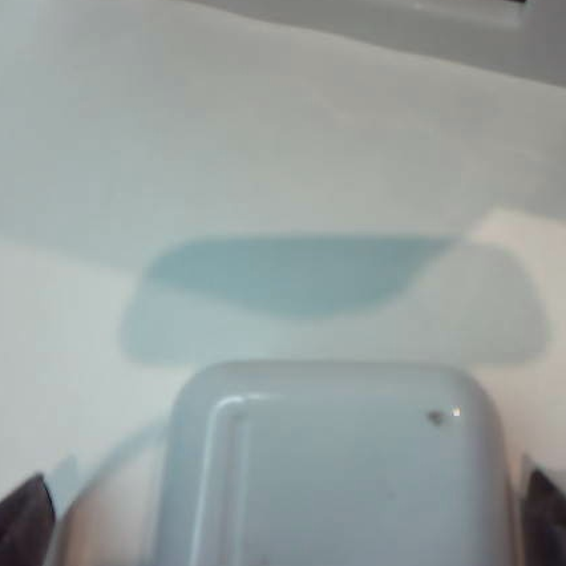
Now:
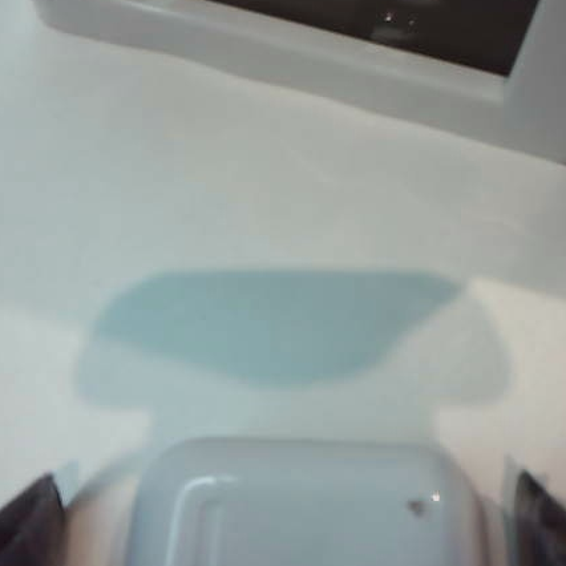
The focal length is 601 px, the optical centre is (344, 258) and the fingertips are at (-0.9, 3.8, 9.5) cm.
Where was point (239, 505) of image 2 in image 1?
[268, 419]
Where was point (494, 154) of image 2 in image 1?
[513, 87]
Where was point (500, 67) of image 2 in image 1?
out of view
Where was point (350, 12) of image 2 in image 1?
out of view
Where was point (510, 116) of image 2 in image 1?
[529, 44]
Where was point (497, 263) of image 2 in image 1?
[519, 196]
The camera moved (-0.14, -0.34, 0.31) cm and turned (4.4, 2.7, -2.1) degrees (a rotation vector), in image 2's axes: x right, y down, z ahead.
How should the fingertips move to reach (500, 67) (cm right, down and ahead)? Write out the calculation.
Match in image 1: out of view, so can't triangulate
Estimated depth ≈ 12.5 cm
Right of the camera = (x − centre x) × depth ÷ focal length = (500 − 344) × 12.5 ÷ 601 = 3.2 cm
Down from the camera = (y − centre y) × depth ÷ focal length = (67 − 258) × 12.5 ÷ 601 = -4.0 cm
Offset = (right, down, depth) − fingertips = (3.2, -4.0, 12.5) − (-0.9, 3.8, 9.5) = (4.1, -7.8, 3.0) cm
Between the fingers? no
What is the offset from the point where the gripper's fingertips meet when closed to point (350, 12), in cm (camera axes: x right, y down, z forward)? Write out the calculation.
Match in image 1: out of view, so can't triangulate
Estimated depth ≈ 13.0 cm
Right of the camera = (x − centre x) × depth ÷ focal length = (350 − 344) × 13.0 ÷ 601 = 0.1 cm
Down from the camera = (y − centre y) × depth ÷ focal length = (12 − 258) × 13.0 ÷ 601 = -5.3 cm
Offset = (right, down, depth) − fingertips = (0.1, -5.3, 13.0) − (-0.9, 3.8, 9.5) = (1.0, -9.1, 3.5) cm
Between the fingers? no
